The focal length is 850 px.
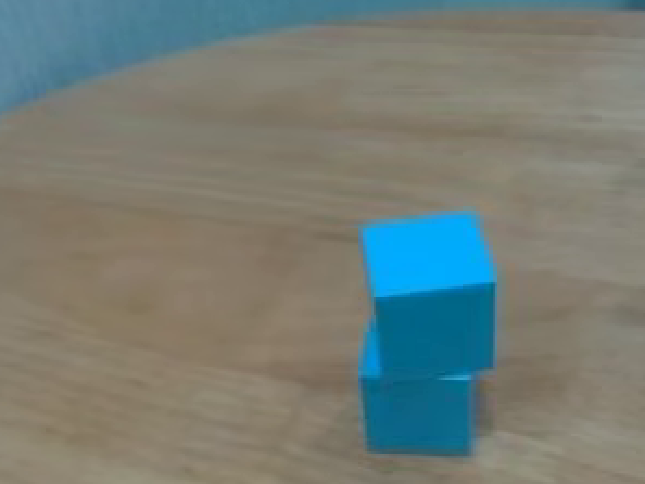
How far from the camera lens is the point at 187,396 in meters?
0.266

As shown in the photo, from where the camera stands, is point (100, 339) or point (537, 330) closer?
point (537, 330)

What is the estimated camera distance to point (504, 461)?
9.02 inches

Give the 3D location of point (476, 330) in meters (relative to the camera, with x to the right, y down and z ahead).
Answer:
(0.038, 0.022, 0.208)

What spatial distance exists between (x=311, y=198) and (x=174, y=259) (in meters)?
0.062

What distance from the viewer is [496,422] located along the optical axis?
0.793 feet

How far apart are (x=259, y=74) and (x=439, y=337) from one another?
282 millimetres

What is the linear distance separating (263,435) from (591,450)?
0.305 ft

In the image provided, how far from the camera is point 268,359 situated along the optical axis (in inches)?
10.84

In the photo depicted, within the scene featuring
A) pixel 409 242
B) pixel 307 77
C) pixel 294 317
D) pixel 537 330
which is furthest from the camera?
pixel 307 77

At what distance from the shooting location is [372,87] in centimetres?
42.8

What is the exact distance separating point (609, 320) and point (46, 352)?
0.189m

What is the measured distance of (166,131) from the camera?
420mm

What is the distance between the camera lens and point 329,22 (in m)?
0.504

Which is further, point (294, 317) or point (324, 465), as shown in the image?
point (294, 317)

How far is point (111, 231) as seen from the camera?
353mm

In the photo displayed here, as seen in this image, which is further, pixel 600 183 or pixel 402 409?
pixel 600 183

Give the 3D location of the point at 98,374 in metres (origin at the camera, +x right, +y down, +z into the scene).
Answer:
(-0.074, 0.044, 0.280)

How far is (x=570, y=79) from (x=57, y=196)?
0.793ft

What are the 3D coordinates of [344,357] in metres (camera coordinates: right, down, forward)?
(0.007, 0.037, 0.272)

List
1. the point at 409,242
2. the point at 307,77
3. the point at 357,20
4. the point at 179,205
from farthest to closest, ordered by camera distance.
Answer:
the point at 357,20 → the point at 307,77 → the point at 179,205 → the point at 409,242

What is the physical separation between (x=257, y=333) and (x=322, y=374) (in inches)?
1.28

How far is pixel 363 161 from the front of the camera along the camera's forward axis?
1.221 ft
